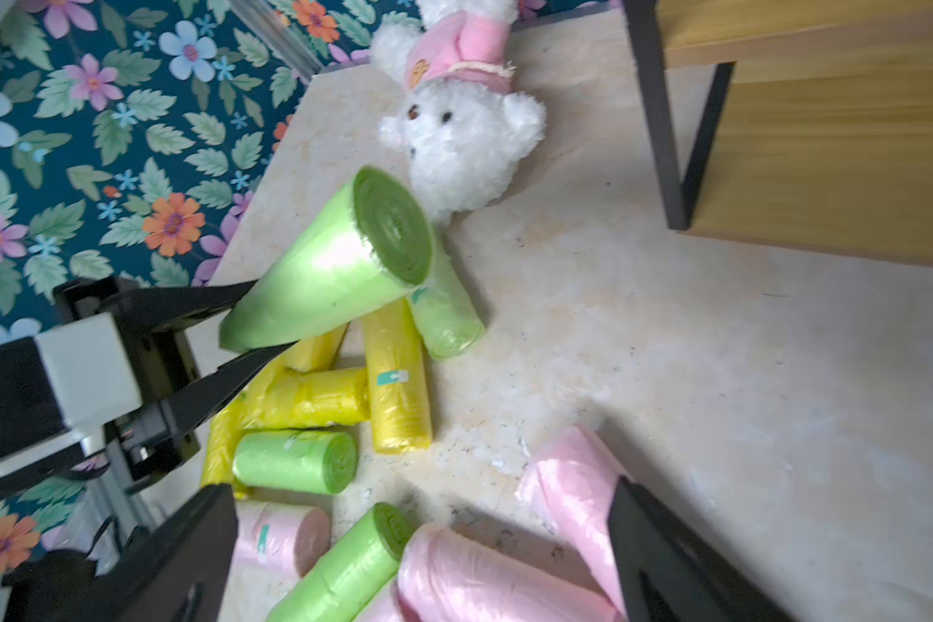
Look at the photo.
If this image were displayed mirrored, would the pale pink roll at (281, 544) show up on the left or right half?
Options: right | left
Answer: right
When painting this scene from back to front, would the green roll at (360, 258) be painted before the pale pink roll at (281, 544)?
Options: yes | no
Answer: no
Suppose a radar at the camera lens pinged once. Would the echo off the green roll at (360, 258) arrive before the echo off the pale pink roll at (281, 544)?
Options: no | yes
Answer: yes
Would pushing the pale pink roll at (281, 544) toward the gripper mean moving it rightward in the camera's view?
Options: no | yes
Answer: yes
